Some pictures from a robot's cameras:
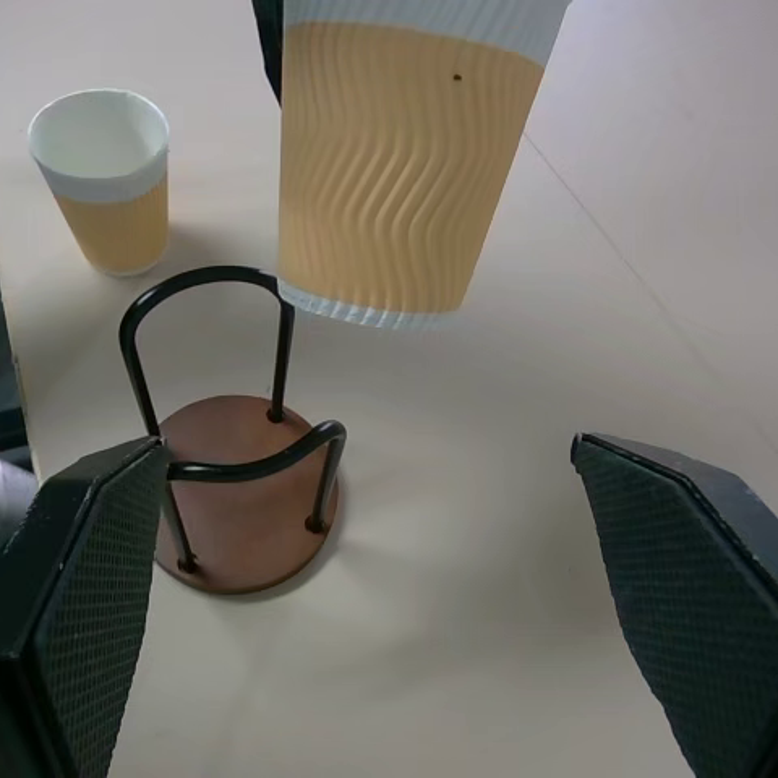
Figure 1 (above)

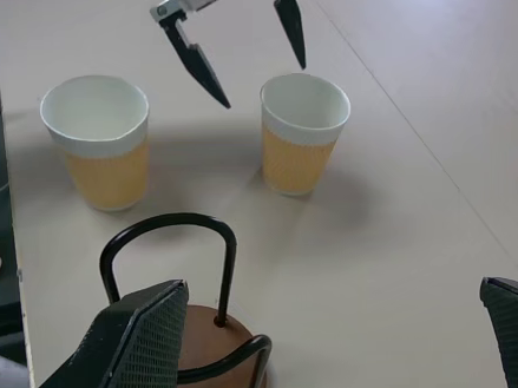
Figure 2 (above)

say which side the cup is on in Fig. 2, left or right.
left
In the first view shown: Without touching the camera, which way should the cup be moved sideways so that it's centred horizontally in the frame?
right
